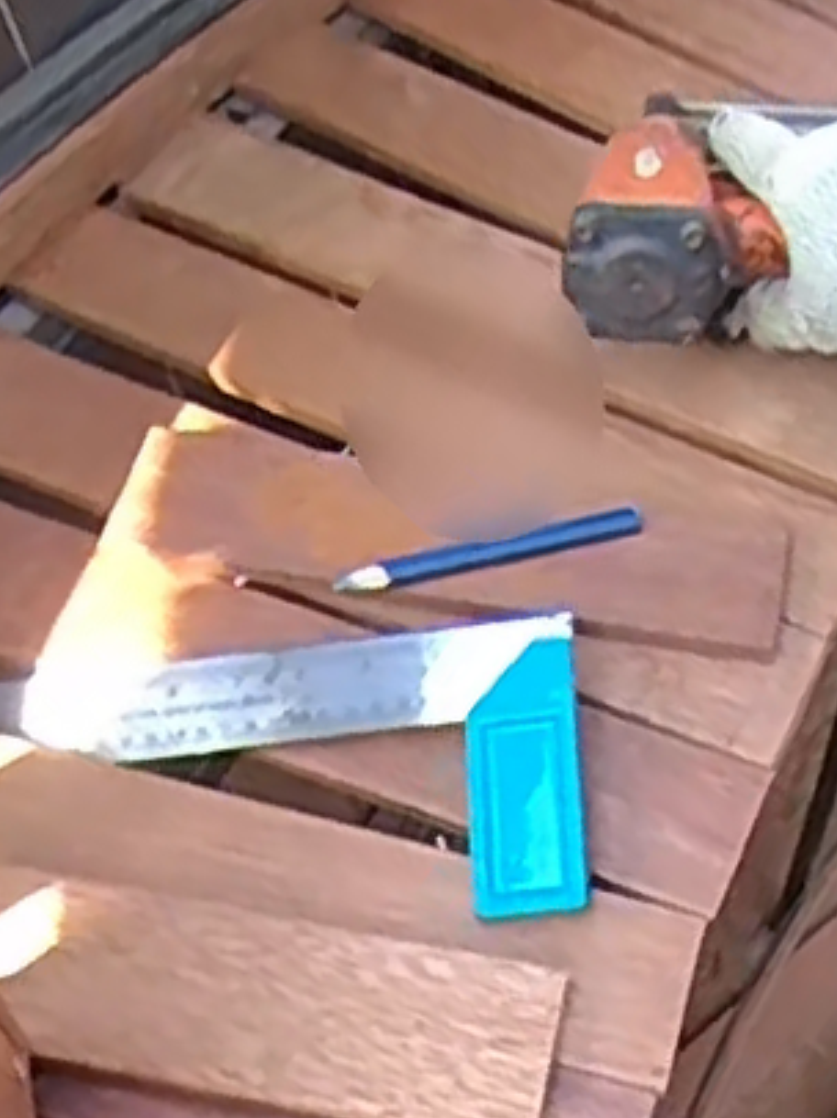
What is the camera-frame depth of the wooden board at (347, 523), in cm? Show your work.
Opposite edges: (128, 478), (782, 601)
Physical size across the line of sight ~ 26.9 cm
Apparent size = sqrt((782 - 128)**2 + (601 - 478)**2) = 665 px
Focal length ~ 1570 px
Depth = focal length * physical size / apparent size = 1570 * 26.9 / 665 = 63.5 cm
